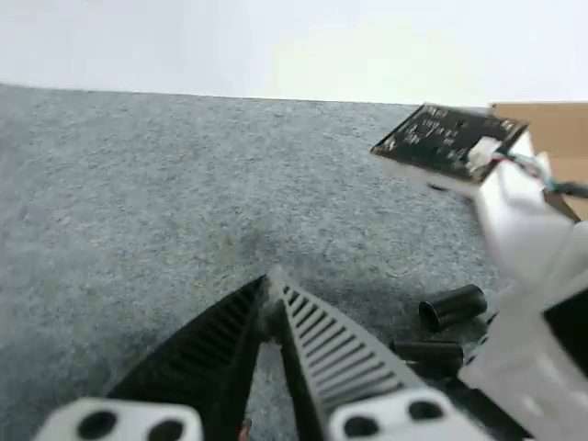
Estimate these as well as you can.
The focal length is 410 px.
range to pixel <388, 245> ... 0.28 m
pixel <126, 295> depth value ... 0.25 m
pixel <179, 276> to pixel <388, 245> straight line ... 0.14 m
